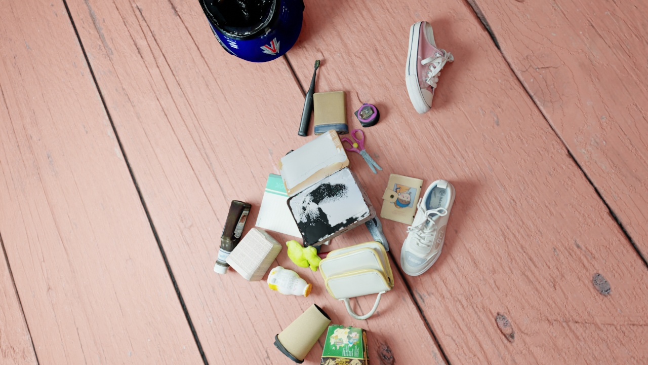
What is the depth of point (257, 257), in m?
1.154
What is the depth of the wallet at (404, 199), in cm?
114.8
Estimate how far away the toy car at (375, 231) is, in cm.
113.7
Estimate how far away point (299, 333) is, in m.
1.091
